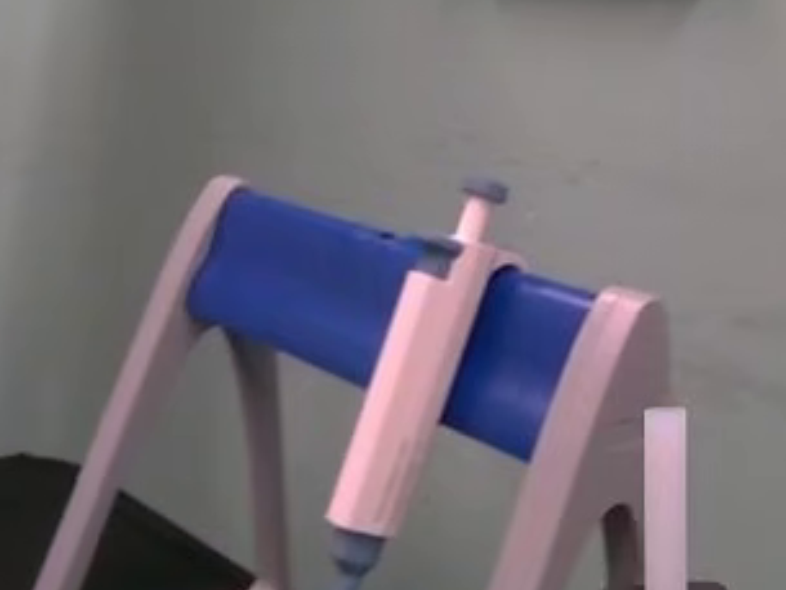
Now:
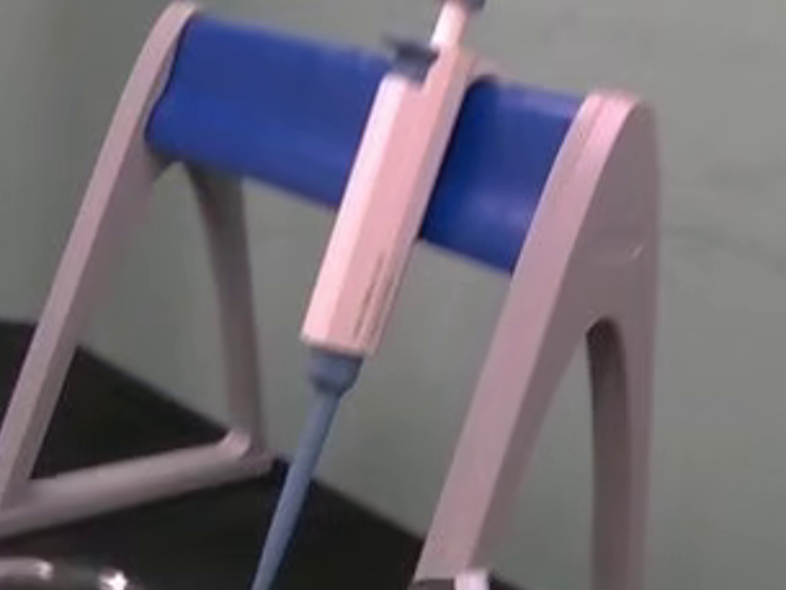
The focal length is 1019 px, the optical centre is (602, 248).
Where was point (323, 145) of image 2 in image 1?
[353, 325]
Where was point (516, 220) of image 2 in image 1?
[534, 406]
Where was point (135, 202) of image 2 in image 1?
[175, 363]
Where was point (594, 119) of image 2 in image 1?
[606, 317]
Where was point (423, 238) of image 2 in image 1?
[445, 423]
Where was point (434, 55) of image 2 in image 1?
[457, 250]
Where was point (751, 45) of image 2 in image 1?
[769, 196]
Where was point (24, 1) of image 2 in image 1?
[77, 137]
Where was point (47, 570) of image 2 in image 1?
out of view
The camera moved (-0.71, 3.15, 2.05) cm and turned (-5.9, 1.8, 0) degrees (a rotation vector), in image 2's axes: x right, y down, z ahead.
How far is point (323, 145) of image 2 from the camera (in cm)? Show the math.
Match in image 1: (353, 325)
Lens distortion: small
Without the rotation = (353, 325) rotated by (5.9, -1.8, 0) degrees = (319, 220)
Disparity in y = 220 - 145 = 75 px
Pixels from centre = 220 - 248 = -28 px
Depth = (focal length * move down - pixels from centre * move ahead) / disparity = (1019 * 3.15 - (-28) * 2.05) / 75 = (3209.85 - (-57.4)) / 75 = 3267.25 / 75 = 43.6 cm
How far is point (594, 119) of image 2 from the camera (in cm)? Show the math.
Match in image 1: (606, 317)
Lens distortion: small
Without the rotation = (606, 317) rotated by (5.9, -1.8, 0) degrees = (574, 212)
Disparity in y = 212 - 119 = 93 px
Pixels from centre = 212 - 248 = -36 px
Depth = (focal length * move down - pixels from centre * move ahead) / disparity = (1019 * 3.15 - (-36) * 2.05) / 93 = (3209.85 - (-73.8)) / 93 = 3283.65 / 93 = 35.3 cm
